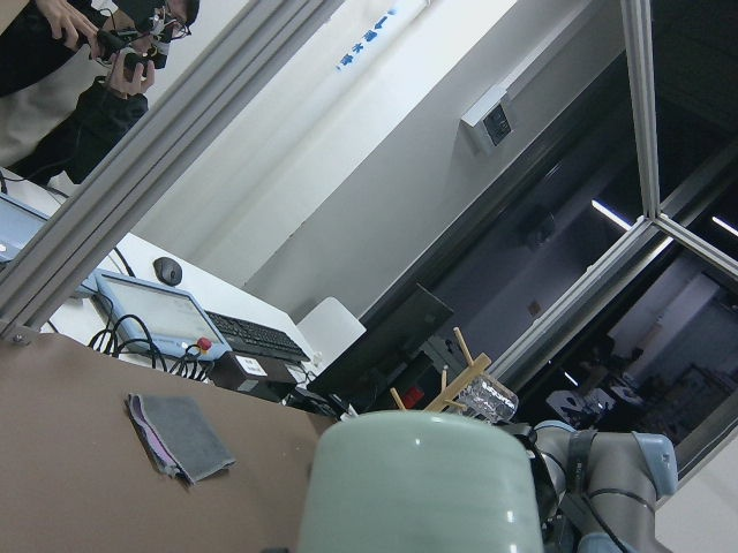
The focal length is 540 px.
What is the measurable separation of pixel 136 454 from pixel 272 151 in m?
2.303

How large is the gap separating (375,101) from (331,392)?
70.08 inches

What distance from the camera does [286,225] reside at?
8.580ft

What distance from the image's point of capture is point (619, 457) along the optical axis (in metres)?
0.765

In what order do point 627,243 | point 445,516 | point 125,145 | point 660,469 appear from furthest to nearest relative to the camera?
point 627,243 → point 660,469 → point 125,145 → point 445,516

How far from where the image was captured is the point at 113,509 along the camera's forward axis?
51.7 centimetres

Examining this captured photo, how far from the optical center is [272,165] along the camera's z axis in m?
2.734

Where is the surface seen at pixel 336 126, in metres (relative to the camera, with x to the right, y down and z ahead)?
(-0.165, -0.759, 2.649)

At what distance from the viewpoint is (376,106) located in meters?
2.579

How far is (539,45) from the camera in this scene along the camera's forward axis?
2682 millimetres

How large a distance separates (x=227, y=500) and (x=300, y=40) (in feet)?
1.786

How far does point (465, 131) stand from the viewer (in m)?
2.822

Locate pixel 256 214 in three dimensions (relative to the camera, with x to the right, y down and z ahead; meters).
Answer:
(-0.570, -0.327, 2.707)

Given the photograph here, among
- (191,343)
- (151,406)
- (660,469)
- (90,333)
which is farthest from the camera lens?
(191,343)

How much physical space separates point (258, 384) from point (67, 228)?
2.198 ft

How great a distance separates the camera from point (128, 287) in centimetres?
109.2

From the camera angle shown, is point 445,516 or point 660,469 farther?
point 660,469

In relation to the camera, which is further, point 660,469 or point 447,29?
point 447,29

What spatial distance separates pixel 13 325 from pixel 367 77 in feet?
7.675

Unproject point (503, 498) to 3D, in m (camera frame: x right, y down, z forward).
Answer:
(0.027, 0.044, 0.108)

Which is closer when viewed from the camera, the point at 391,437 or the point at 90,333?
the point at 391,437

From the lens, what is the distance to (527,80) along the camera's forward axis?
8.956ft

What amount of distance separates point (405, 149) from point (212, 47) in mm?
2188
